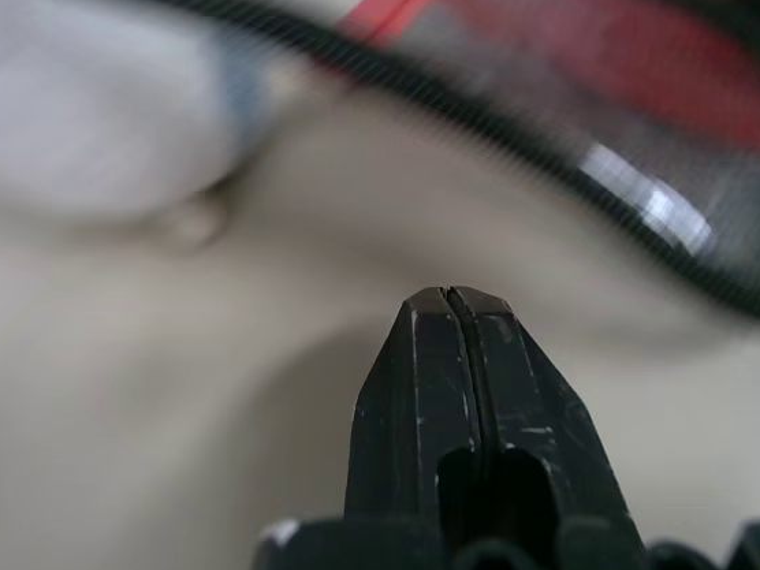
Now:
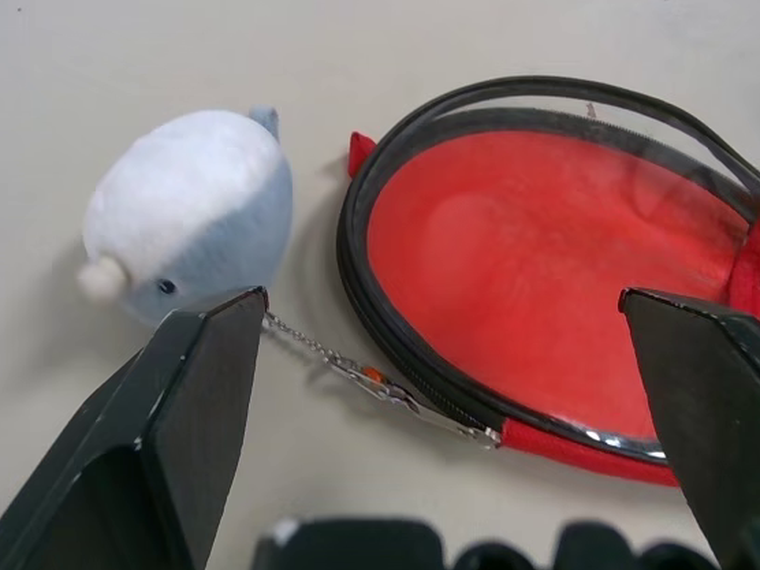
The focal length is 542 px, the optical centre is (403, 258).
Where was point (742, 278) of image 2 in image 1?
out of view
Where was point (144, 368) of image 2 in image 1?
on the gripper
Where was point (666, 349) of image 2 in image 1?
on the gripper
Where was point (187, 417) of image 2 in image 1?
on the gripper
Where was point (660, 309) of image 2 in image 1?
on the gripper
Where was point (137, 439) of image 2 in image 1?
on the gripper
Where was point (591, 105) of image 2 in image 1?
out of view
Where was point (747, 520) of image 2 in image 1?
on the gripper
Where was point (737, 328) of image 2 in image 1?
on the gripper
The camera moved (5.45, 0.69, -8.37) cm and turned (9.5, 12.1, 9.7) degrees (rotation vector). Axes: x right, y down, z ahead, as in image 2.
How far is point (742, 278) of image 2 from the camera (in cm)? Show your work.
Match in image 1: out of view, so can't triangulate
Estimated depth ≈ 20.8 cm
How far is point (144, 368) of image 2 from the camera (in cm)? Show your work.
Match in image 1: it moves with the camera, so can't triangulate
Estimated depth ≈ 6.7 cm
